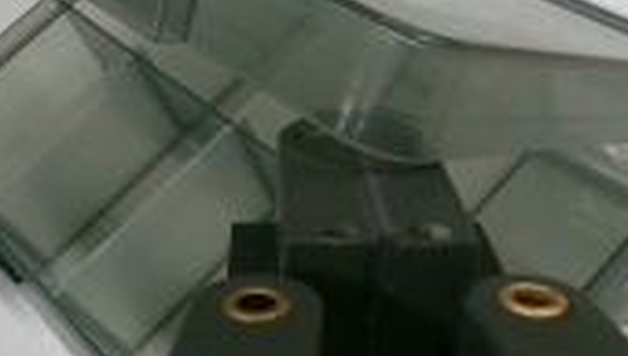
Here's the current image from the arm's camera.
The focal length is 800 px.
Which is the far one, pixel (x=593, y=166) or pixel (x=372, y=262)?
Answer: My answer is pixel (x=593, y=166).
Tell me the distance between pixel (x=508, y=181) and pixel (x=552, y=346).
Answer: approx 16.1cm
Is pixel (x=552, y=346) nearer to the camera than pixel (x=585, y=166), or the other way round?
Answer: It's pixel (x=552, y=346).
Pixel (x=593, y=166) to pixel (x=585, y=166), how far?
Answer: Estimated: 0.2cm.
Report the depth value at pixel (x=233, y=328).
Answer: Pixel (x=233, y=328) sits about 7.2cm away.
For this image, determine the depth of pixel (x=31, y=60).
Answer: It's about 26.2cm away.
